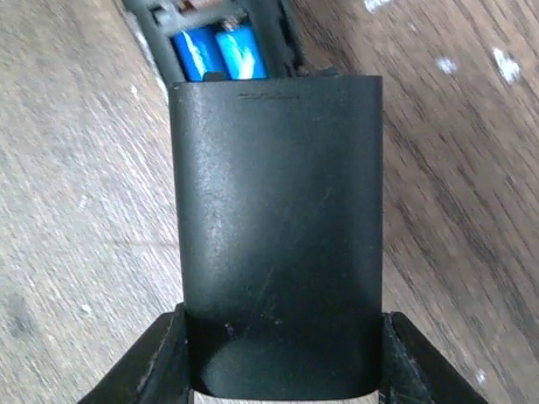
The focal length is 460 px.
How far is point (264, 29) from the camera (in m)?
0.112
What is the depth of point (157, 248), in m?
0.152
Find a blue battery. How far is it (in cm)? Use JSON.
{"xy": [198, 48], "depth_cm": 11.2}
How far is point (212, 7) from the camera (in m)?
0.109
